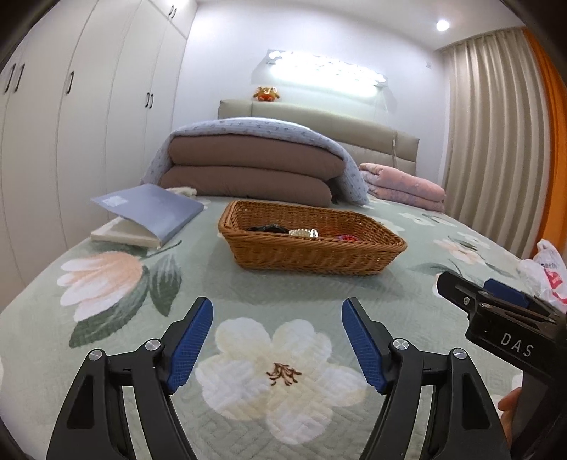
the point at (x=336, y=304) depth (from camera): 25 cm
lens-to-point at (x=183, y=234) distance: 39 cm
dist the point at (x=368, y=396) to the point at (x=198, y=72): 238 cm
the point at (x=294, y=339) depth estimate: 20 cm
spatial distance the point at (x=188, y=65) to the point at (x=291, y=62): 99 cm
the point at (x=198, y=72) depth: 151 cm
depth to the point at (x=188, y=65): 147 cm
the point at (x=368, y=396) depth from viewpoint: 14 cm
